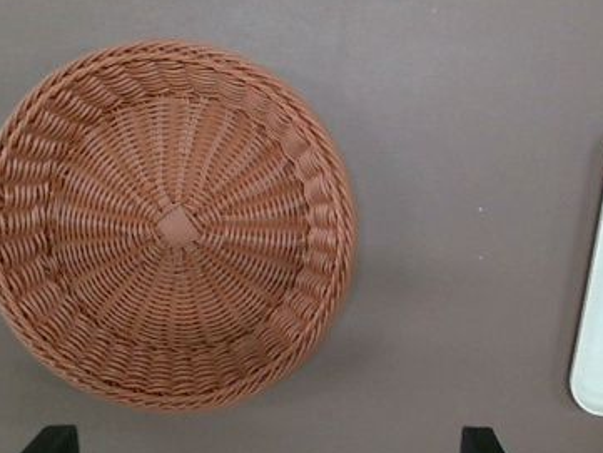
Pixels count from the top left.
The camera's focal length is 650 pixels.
Q: Give the lateral move that would center the gripper on the basket at (x=169, y=226). No need to be exact.
A: Left by 5 inches.
Q: How far does the hand have to reach forward to get level with the basket at (x=169, y=226)? No need to be exact.
A: About 15 inches.
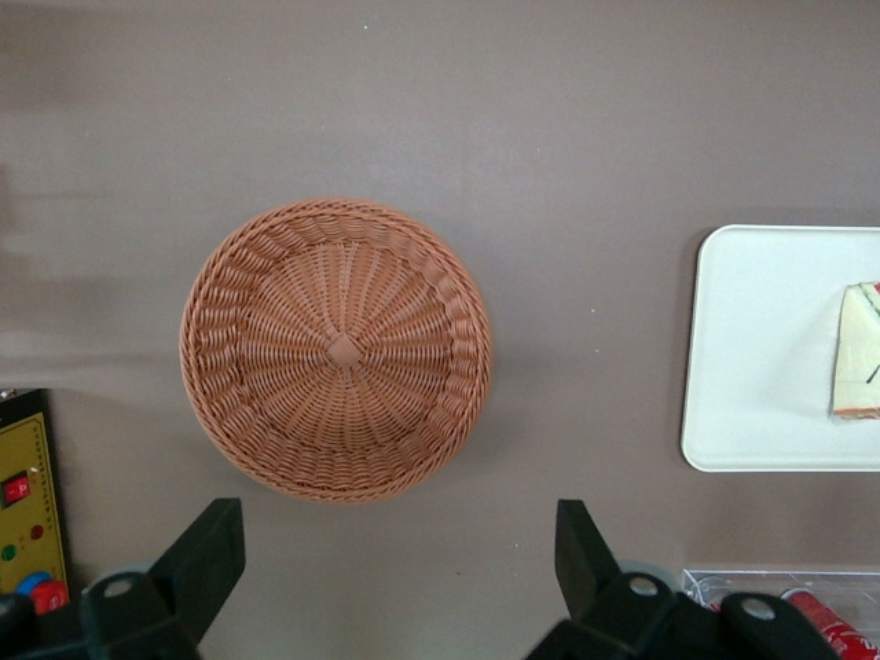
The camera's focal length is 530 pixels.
Q: Give the lateral move that would center the gripper on the basket at (x=337, y=351). No need to be exact.
A: Left by 4 inches.
Q: How far does the hand have to reach forward to get level with the basket at (x=337, y=351)? No need to be exact.
A: About 15 inches.
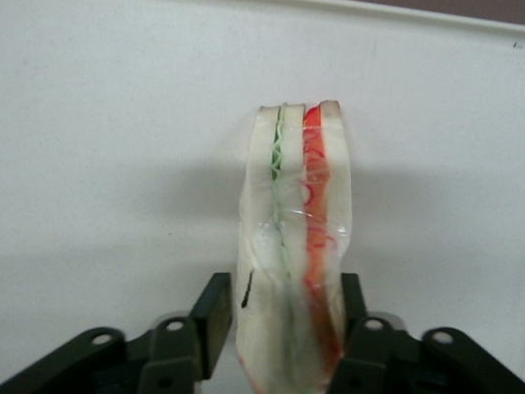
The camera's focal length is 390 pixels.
Q: Give the lateral move that would center the gripper on the cream tray at (x=115, y=122). No need to be exact.
A: Left by 4 inches.
Q: How far does the hand have to reach forward to get level with the cream tray at (x=115, y=122)? No need to be exact.
A: About 2 inches.
